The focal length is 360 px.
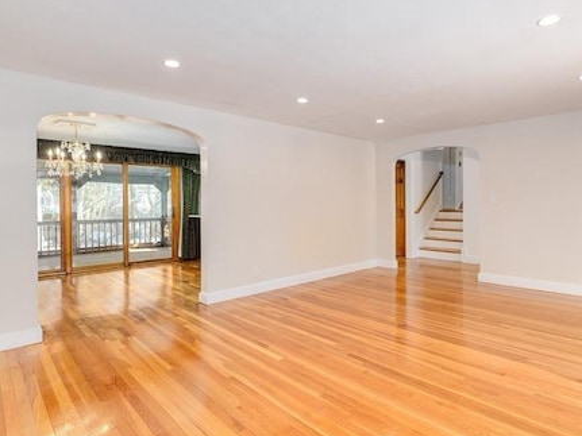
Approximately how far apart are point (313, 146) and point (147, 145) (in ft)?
12.1

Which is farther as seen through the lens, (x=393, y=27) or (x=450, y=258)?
(x=450, y=258)

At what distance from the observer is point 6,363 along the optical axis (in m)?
3.15

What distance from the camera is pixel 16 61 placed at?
3.14 m

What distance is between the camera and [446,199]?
31.8 ft

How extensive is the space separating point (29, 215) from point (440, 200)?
28.4ft

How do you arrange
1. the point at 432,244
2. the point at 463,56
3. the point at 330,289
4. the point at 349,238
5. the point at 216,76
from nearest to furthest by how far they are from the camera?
1. the point at 463,56
2. the point at 216,76
3. the point at 330,289
4. the point at 349,238
5. the point at 432,244

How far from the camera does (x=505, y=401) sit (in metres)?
2.21

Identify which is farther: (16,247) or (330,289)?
(330,289)

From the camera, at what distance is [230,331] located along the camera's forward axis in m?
3.71

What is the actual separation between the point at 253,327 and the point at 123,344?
1194 millimetres

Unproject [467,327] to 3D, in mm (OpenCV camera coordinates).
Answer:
(1836, 1124, 3539)

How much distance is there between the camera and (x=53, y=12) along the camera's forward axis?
2.31m

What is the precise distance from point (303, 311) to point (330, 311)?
0.32 metres

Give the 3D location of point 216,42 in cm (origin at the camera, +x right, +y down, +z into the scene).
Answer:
(-53, -129, 263)

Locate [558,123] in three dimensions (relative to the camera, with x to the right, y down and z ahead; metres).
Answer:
(3.76, -1.32, 4.62)

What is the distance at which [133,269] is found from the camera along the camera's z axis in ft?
24.9

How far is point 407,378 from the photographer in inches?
101

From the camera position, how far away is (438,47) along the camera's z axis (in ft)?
8.49

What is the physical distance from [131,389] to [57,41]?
255cm

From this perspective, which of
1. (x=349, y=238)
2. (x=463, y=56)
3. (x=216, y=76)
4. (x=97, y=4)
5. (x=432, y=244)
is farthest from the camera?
(x=432, y=244)

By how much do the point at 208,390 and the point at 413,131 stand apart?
502cm
